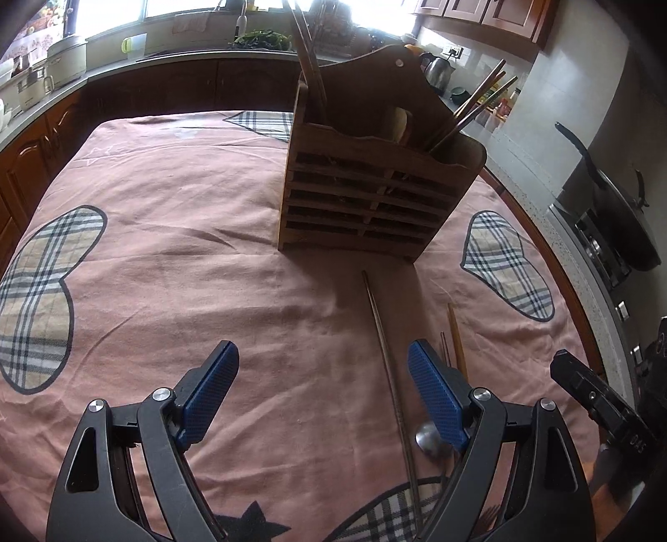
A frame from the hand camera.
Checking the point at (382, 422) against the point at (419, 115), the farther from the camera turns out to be the point at (419, 115).
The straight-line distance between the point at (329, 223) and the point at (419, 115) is 12.6 cm.
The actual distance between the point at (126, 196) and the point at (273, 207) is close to 17.2 cm.
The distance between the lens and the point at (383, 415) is 15.4 cm.
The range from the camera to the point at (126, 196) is 21.5 cm.
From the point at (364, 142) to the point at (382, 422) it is 18.6 cm.
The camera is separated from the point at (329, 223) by 20.4 cm.
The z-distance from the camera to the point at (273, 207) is 25.0 cm.
